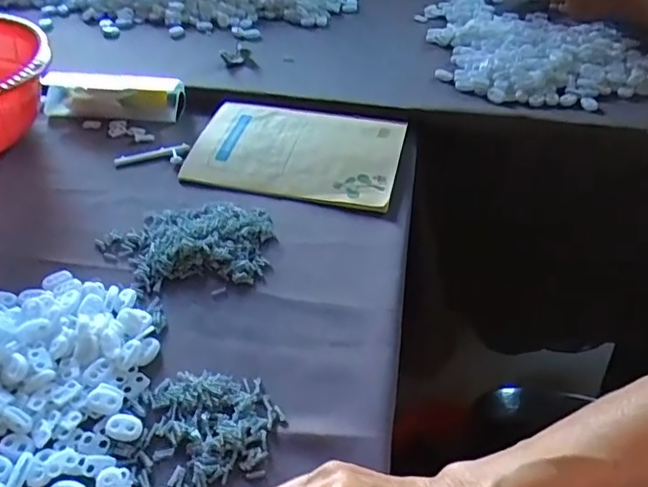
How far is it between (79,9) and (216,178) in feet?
1.622

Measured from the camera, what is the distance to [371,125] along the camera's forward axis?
0.600 m

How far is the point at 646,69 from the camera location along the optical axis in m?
0.677

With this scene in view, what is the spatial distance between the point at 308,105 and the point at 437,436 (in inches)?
21.09

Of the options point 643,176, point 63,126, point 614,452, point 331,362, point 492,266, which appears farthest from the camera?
point 492,266

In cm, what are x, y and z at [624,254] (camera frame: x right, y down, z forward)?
(34.8, 1.3, 64.3)

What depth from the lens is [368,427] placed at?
13.87 inches

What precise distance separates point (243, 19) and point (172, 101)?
0.243m

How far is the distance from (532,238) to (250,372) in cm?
40.7

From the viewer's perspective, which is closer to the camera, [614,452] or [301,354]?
[614,452]

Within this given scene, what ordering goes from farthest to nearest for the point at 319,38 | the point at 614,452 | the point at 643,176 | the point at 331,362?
the point at 319,38, the point at 643,176, the point at 331,362, the point at 614,452

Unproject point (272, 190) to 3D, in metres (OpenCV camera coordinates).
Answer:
(-0.049, -0.050, 0.531)

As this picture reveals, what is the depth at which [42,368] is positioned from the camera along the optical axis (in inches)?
14.63

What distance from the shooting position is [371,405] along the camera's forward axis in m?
0.364

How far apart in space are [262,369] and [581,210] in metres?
0.405

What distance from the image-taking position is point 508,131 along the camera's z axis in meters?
0.601

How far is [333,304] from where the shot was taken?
43.0 centimetres

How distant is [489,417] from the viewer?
2.880 ft

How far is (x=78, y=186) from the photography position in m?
0.551

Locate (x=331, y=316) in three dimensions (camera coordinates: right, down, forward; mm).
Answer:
(6, 56, 423)

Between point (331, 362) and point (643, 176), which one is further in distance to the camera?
point (643, 176)
